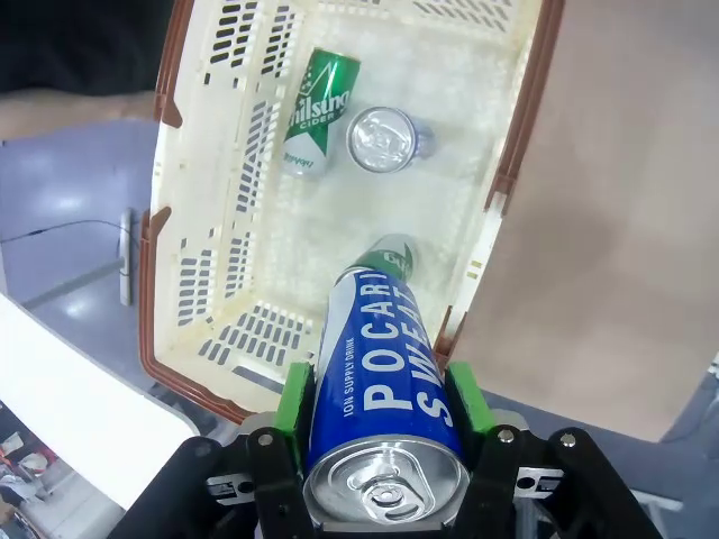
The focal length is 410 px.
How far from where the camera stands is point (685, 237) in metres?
0.345

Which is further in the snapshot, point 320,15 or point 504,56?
point 320,15

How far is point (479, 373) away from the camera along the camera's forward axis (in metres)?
0.468

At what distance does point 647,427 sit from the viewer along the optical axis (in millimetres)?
422

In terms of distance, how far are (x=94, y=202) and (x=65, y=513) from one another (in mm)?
1990

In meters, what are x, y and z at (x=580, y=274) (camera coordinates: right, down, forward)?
(0.240, -0.002, 0.397)

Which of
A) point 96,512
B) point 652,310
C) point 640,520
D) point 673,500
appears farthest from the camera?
point 96,512

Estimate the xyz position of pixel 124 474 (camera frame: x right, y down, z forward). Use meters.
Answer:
(-0.604, 0.511, 0.844)

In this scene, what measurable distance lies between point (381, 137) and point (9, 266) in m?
3.199

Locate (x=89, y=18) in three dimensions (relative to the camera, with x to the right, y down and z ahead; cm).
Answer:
(-37.6, -36.1, 39.6)

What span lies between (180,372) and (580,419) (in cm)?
46.8

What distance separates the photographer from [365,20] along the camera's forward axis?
37.4 centimetres

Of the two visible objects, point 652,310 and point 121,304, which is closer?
point 652,310

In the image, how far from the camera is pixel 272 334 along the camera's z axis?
0.448 m

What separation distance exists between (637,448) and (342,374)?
6.067 feet

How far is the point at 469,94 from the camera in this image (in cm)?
37.3

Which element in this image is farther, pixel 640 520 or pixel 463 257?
pixel 463 257

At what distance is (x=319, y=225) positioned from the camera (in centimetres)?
46.6

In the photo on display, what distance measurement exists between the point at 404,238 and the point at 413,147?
167 mm

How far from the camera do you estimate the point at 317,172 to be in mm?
410

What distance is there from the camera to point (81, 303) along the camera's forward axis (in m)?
1.987

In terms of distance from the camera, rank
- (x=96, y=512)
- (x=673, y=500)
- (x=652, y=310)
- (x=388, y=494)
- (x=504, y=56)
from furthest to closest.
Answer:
(x=96, y=512) → (x=673, y=500) → (x=652, y=310) → (x=504, y=56) → (x=388, y=494)

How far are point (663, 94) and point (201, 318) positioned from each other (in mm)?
550
